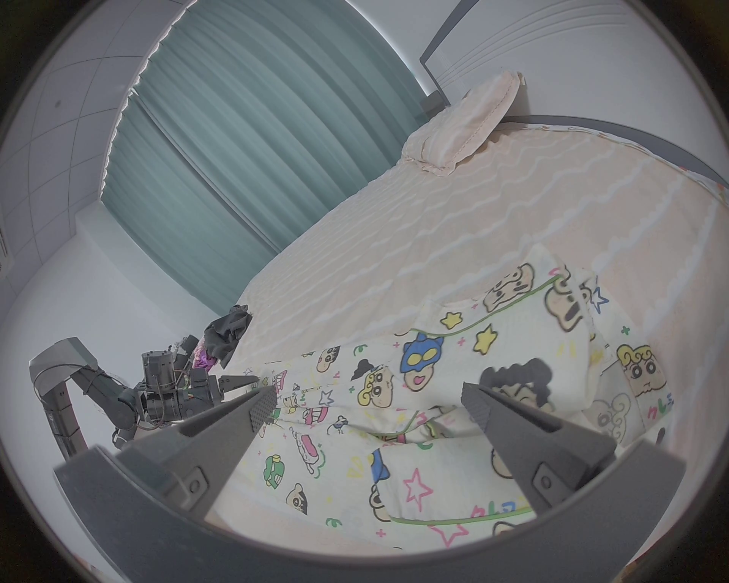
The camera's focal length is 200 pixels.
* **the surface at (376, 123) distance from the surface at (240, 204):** 50.8in
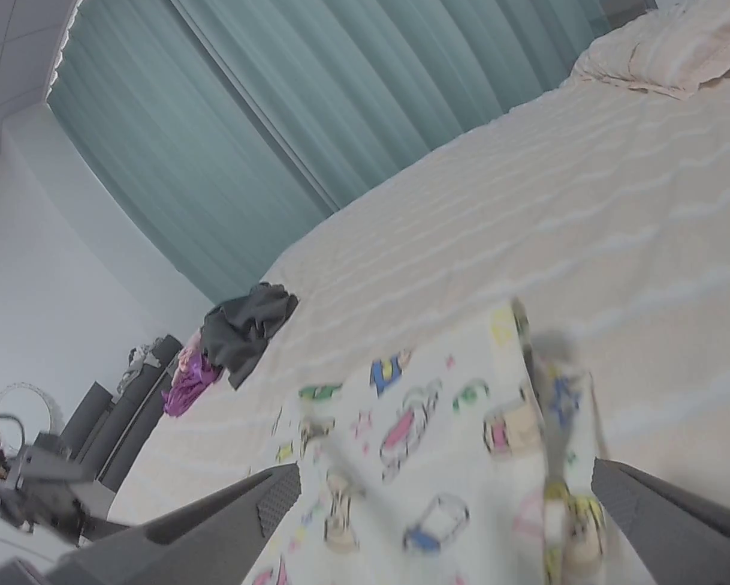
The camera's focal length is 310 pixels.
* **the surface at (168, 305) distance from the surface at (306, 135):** 70.2in
